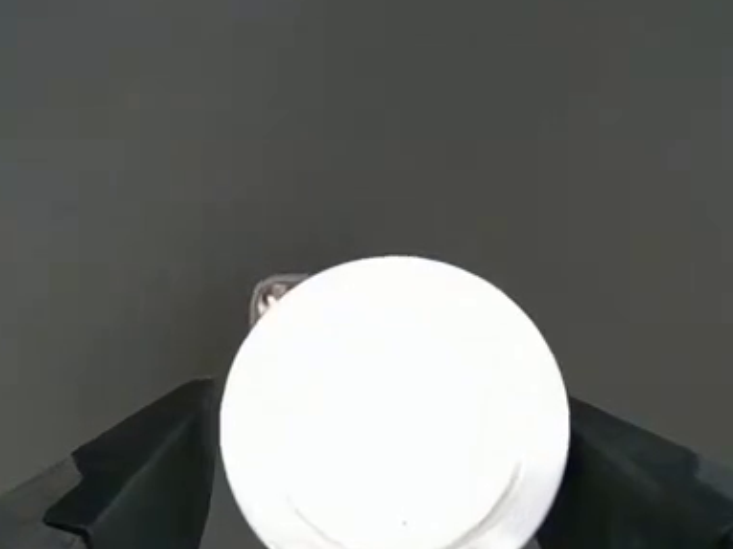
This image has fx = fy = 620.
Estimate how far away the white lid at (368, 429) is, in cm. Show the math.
Actual size ≈ 4.4 cm
Opposite edges: (221, 429), (567, 429)
Size in the image = 567 - 221 = 346 px
Distance = focal length × actual size / size in the image = 620 × 4.4 / 346 = 7.9 cm
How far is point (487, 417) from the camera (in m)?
0.080
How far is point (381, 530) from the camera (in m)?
0.080
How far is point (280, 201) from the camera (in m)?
0.182
